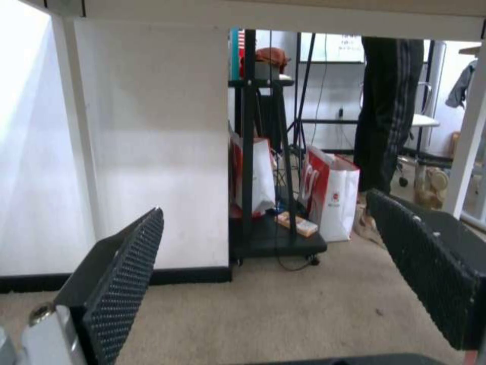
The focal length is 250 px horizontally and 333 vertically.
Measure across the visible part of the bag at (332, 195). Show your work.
Physical span: about 29.4 cm
Edge pixels: (300, 191), (356, 198)
Span in the image = sqrt((356 - 300)^2 + (198 - 191)^2) = 56 px
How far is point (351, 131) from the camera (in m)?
2.970
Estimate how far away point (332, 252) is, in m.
1.144
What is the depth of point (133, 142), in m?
0.792
